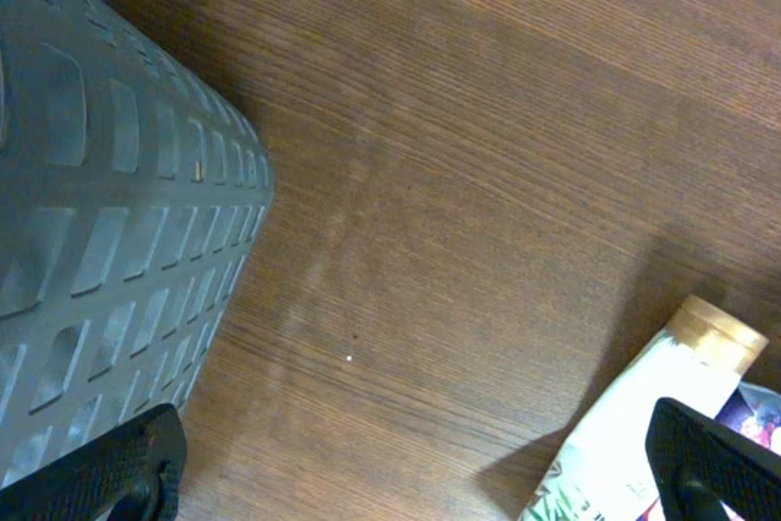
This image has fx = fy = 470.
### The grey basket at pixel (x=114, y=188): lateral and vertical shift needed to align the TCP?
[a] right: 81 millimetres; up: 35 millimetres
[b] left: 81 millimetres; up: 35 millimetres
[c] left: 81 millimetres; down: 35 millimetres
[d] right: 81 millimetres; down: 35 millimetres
b

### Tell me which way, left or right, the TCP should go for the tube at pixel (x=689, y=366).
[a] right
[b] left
a

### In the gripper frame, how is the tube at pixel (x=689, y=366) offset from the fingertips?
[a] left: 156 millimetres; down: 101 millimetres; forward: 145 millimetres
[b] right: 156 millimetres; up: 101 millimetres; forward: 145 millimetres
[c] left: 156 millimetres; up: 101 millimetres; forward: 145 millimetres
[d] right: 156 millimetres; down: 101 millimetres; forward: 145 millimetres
d

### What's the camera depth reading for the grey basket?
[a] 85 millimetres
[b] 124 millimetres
b

